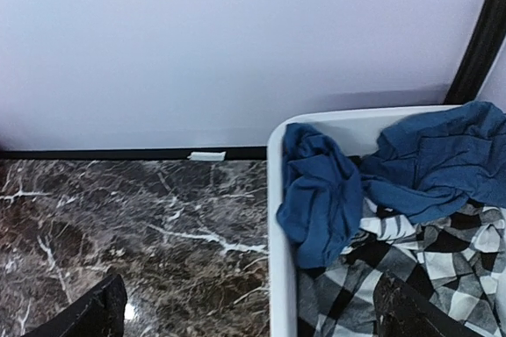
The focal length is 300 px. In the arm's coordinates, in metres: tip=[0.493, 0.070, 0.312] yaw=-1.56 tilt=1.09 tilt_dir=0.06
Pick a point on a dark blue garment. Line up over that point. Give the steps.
Dark blue garment: pixel (323, 193)
Going straight down, the gripper lands at: (270, 316)
Gap right in the image ≈ 0.048 m
Gap up in the image ≈ 0.097 m
Image right, in the arm's axes = (cos(yaw), sin(yaw)) = (cos(-1.56), sin(-1.56)) = (0.011, -1.000)
Image up, in the arm's axes = (-sin(yaw), cos(yaw)) = (1.000, 0.011)
Move = gap right × image right + gap up × image up = 0.048 × (0.011, -1.000) + 0.097 × (1.000, 0.011) = (0.098, -0.047) m
Target = tip + move = (0.493, 0.070) + (0.098, -0.047) = (0.591, 0.023) m
Distance to move = √(0.098² + (-0.047)²) = 0.109 m
Lined up already (within 0.02 m)? 0.109 ≥ 0.02, so no
